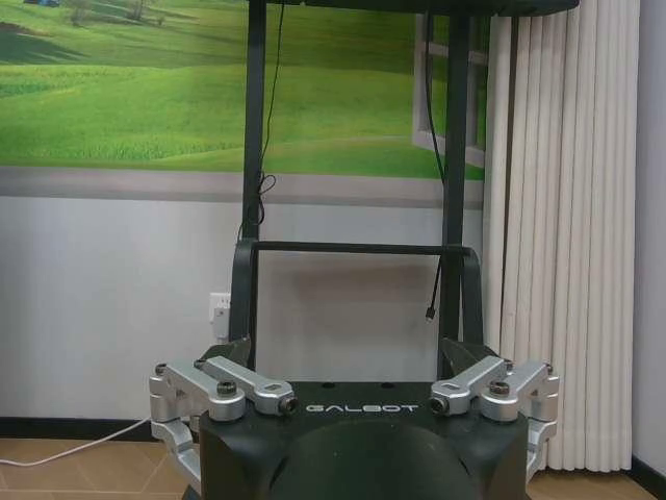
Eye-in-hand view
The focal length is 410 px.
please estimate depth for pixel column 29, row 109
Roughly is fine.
112 cm
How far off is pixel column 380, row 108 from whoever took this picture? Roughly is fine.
114 cm
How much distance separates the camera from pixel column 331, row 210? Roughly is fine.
115 cm
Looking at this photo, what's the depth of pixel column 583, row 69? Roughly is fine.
101 cm
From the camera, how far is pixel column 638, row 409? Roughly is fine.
104 cm
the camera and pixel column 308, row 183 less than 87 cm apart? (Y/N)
N
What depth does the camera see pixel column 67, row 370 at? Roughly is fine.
114 cm
